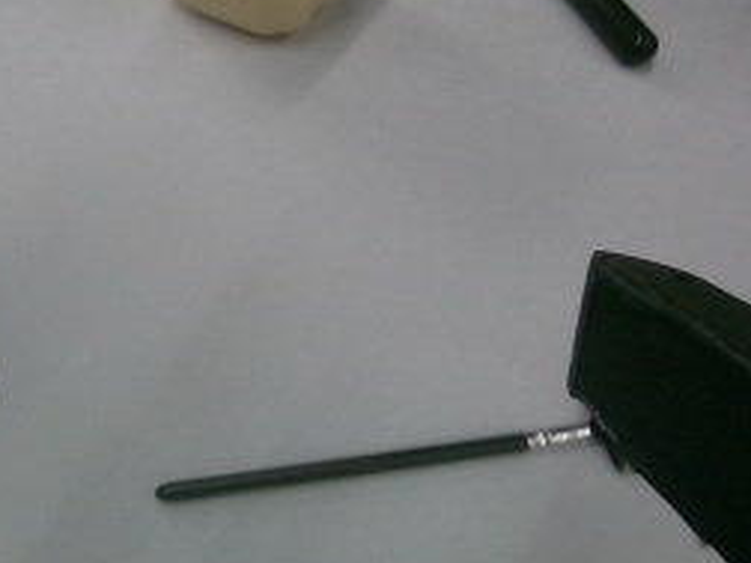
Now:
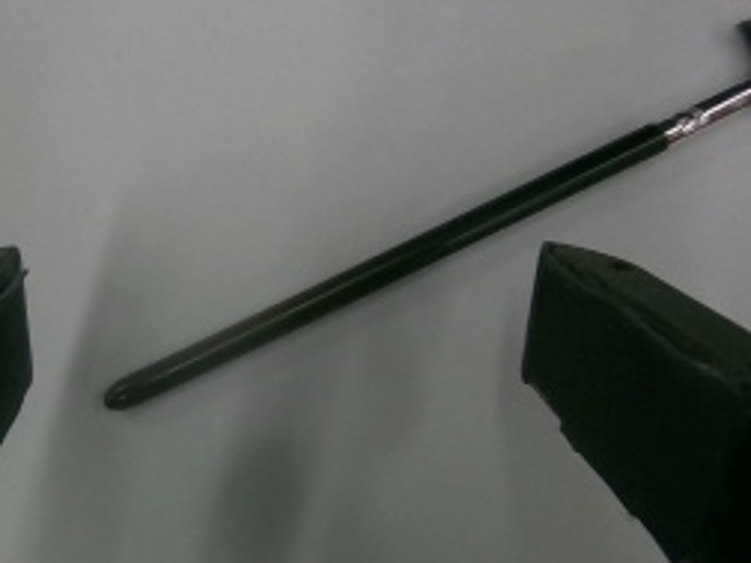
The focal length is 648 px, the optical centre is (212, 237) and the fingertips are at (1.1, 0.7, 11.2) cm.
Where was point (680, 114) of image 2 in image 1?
[539, 431]
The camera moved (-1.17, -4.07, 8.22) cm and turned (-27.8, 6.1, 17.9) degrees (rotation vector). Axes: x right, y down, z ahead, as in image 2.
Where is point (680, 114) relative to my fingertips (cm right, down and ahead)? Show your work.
In image 1: (539, 431)
Lens distortion: small
Without the rotation = (539, 431) rotated by (27.8, -6.1, -17.9) degrees = (453, 17)
Shift in x = 453 - 680 = -227 px
Pixels from centre = 453 - 212 = 241 px
Depth = (focal length * move right - pixels from centre * move ahead) / shift = (648 * (-1.17) - 241 * 8.22) / (-227) = (-758.16 - 1981.02) / (-227) = -2739.18 / (-227) = 12.1 cm
Right of the camera: about 8.9 cm
Down from the camera: about -2.3 cm
From the fingertips = (right, down, depth) - fingertips = (8.9, -2.3, 12.1) - (1.1, 0.7, 11.2) = (7.8, -3.0, 0.9) cm
Between the fingers? no
